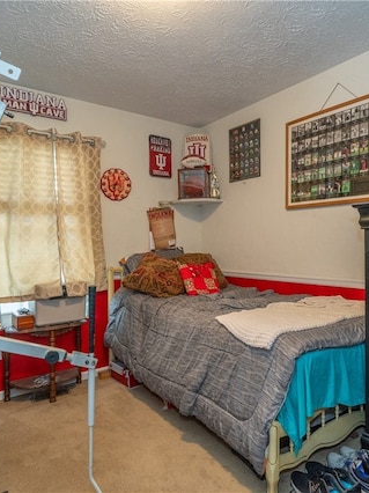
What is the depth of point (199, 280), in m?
2.965
